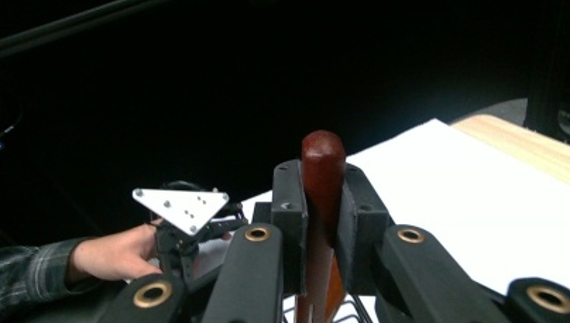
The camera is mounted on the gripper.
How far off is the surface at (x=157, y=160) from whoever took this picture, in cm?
roughly 102.3 centimeters
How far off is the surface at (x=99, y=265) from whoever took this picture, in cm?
roughly 34.4 centimeters
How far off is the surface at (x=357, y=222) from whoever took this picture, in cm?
roughly 7.6 centimeters
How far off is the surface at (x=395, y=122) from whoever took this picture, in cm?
roughly 119.1 centimeters
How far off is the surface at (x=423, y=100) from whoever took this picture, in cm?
roughly 117.9 centimeters
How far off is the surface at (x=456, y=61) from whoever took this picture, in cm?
roughly 113.5 centimeters
